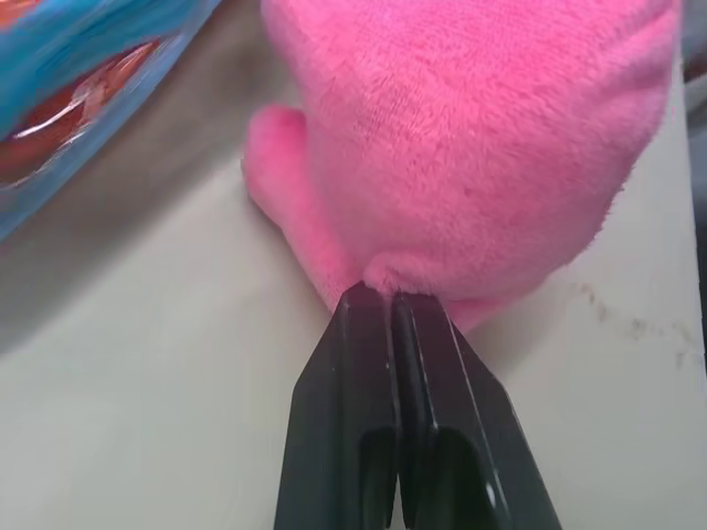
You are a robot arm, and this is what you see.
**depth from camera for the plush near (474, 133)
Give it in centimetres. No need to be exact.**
It's about 7 cm away.

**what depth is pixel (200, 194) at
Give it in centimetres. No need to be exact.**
About 14 cm from the camera.

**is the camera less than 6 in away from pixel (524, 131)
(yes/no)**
Yes

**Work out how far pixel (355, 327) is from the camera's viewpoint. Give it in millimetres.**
I'd say 70 mm.

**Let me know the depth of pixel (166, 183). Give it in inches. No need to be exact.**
Looks like 6 in.

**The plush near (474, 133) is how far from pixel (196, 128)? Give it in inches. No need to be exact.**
Best guess: 4 in.

